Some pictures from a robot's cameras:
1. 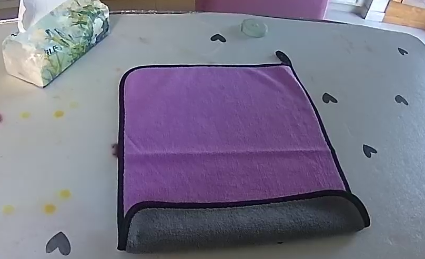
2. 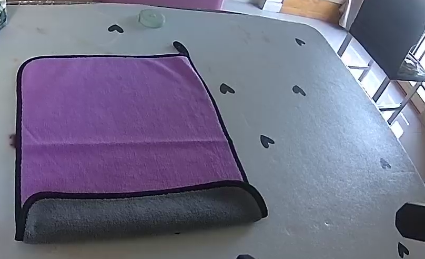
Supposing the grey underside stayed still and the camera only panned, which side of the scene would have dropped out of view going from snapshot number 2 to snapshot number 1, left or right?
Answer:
right
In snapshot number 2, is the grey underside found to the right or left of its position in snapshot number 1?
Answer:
left
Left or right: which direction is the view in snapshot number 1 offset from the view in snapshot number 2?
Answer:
left
